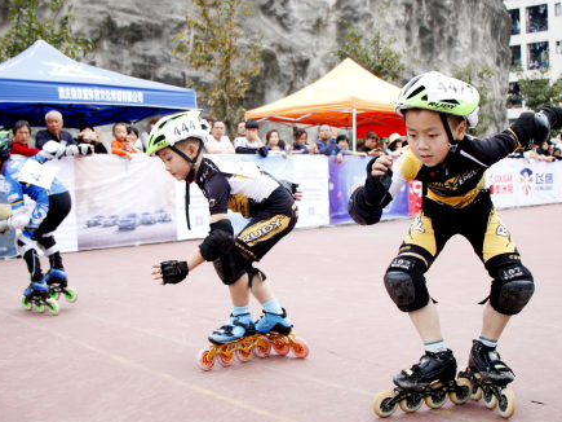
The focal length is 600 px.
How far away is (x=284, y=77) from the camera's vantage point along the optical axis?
30621 millimetres

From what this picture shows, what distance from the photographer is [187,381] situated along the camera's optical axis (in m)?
3.86

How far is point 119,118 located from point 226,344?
12.1 m

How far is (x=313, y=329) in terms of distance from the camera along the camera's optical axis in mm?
5078

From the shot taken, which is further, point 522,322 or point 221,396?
point 522,322

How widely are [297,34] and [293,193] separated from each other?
28.6 meters

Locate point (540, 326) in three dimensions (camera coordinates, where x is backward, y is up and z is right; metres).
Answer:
(-4.92, -0.94, 2.11)

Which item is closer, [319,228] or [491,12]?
[319,228]

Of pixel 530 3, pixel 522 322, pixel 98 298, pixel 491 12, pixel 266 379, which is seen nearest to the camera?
pixel 266 379

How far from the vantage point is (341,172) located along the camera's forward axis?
47.4 feet

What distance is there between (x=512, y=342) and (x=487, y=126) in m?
32.1

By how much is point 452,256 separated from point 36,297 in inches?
233

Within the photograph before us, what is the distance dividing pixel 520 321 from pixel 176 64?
24620 millimetres

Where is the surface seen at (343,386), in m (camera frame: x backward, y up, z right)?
(-3.67, -1.06, 0.38)

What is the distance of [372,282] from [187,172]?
3.64 metres

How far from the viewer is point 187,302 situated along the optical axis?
6.24 meters

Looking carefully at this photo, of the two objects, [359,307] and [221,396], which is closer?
[221,396]

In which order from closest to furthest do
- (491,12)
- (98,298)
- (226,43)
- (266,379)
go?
1. (266,379)
2. (98,298)
3. (226,43)
4. (491,12)

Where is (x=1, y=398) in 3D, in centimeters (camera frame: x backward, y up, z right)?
(-363, -113, -169)

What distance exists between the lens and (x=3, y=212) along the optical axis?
966 cm

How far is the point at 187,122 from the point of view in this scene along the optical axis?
3984 mm

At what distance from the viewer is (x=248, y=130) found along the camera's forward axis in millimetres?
12758

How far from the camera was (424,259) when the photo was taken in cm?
330
